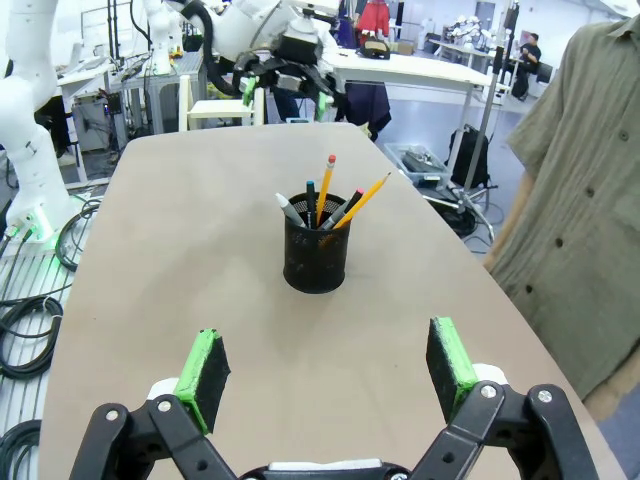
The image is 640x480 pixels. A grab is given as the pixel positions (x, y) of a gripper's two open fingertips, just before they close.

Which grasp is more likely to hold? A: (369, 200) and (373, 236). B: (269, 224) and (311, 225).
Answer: B

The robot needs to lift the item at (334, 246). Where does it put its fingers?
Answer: [[277, 229], [306, 220]]

